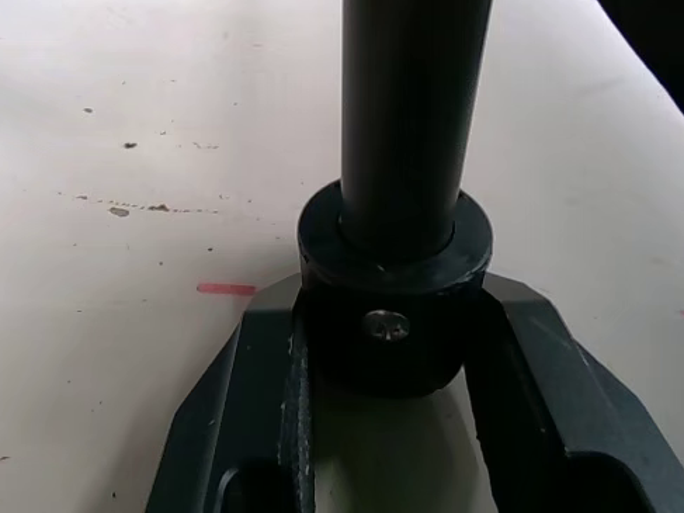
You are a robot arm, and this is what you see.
Input: Estimate the camera's range to point (537,359).
Output: 2.7 inches
Input: Depth to point (135,263), please.
Output: 4.5 inches
Input: Estimate depth: point (114,191).
Output: 5.1 inches
Input: How far back from point (25,457) is point (603,184) along the optical axis?
Output: 2.6 inches
Input: When you look at this picture and think about how far things are from the camera, which would you say is nearer, point (17,141) or point (75,2)?
Output: point (17,141)
